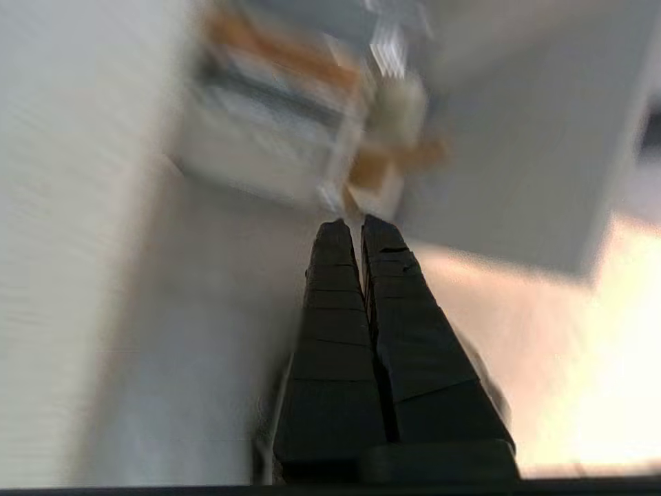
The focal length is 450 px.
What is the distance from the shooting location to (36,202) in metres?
0.22

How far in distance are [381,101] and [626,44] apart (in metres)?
0.25

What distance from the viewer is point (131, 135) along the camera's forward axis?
8.94 inches

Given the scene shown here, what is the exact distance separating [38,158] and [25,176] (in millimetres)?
11

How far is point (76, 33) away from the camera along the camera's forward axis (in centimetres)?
21.8

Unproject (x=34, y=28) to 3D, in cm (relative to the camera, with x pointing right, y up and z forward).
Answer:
(-14.4, 10.7, 21.4)

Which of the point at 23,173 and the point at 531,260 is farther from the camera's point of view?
the point at 531,260

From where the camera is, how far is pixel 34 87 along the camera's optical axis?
0.707 ft

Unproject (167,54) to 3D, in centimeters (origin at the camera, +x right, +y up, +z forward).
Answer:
(-8.4, 10.0, 22.9)

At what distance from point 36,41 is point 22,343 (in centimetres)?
15.0

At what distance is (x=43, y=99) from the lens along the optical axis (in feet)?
0.71

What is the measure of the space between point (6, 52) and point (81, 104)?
0.04 meters

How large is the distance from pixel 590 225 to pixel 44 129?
1.350 ft

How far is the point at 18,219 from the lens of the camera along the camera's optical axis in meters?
0.22

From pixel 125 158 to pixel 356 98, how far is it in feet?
1.23

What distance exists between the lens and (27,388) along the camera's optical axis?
0.22 metres

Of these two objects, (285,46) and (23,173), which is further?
(285,46)

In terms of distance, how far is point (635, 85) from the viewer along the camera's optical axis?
39.4 centimetres

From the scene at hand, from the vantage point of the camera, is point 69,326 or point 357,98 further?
point 357,98

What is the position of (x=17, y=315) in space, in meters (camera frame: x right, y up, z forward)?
(-0.157, -0.034, 0.219)

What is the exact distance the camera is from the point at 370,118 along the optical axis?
1.854 feet
